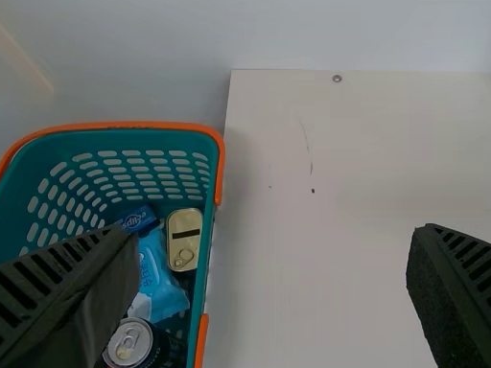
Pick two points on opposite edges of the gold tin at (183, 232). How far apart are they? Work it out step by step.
Real span ~ 9.7 cm
Opposite edges: (183, 209), (183, 271)
Span in the image = 271 - 209 = 62 px
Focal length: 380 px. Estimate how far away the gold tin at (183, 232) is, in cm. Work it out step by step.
Distance from the camera = focal length * real span / span in the image = 380 * 9.7 / 62 = 59.5 cm
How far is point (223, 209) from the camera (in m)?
0.489
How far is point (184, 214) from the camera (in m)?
0.580
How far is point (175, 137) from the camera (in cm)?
50.5
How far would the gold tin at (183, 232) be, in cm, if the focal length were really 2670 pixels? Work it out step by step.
Distance from the camera = focal length * real span / span in the image = 2670 * 9.7 / 62 = 417.7 cm
